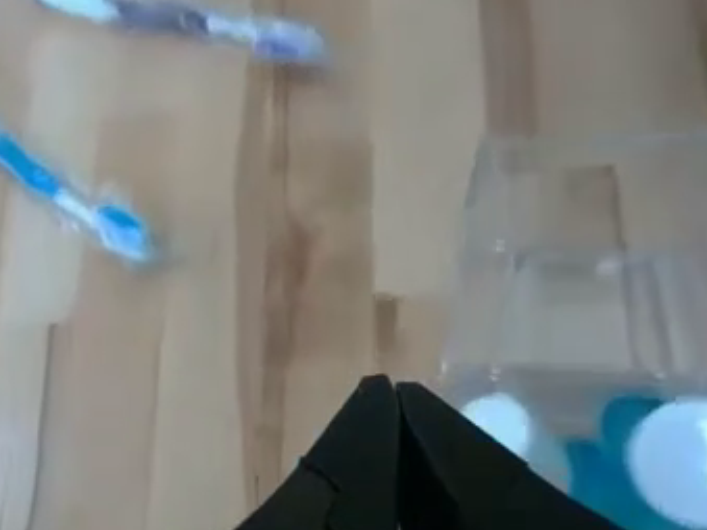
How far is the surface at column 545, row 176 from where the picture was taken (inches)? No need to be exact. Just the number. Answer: 10
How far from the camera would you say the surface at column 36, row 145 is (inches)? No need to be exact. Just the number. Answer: 13
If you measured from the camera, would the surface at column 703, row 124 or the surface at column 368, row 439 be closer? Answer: surface at column 368, row 439
